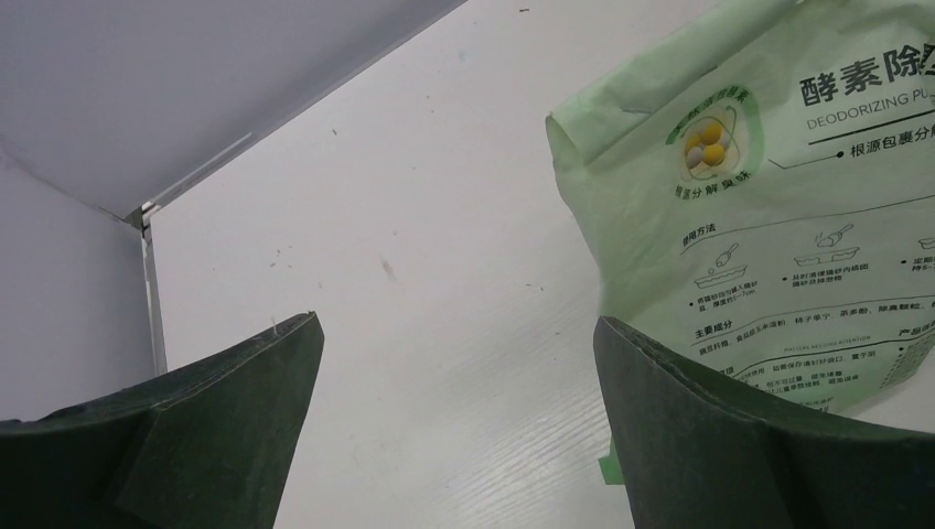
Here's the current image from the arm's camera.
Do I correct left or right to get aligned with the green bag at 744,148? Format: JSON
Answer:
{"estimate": "right"}
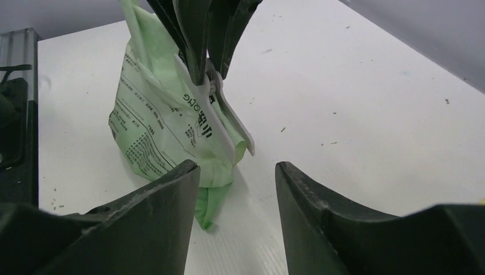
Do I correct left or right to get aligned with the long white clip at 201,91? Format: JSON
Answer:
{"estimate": "left"}
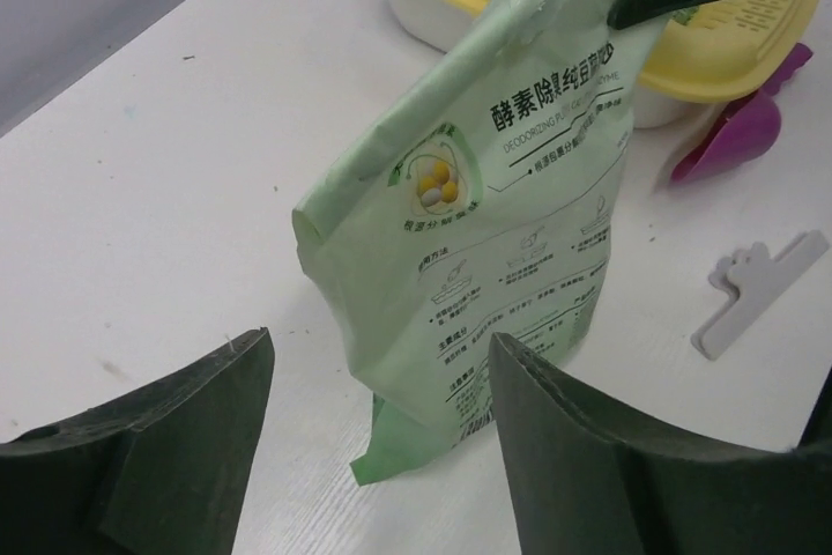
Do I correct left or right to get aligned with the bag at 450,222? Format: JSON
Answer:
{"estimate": "right"}
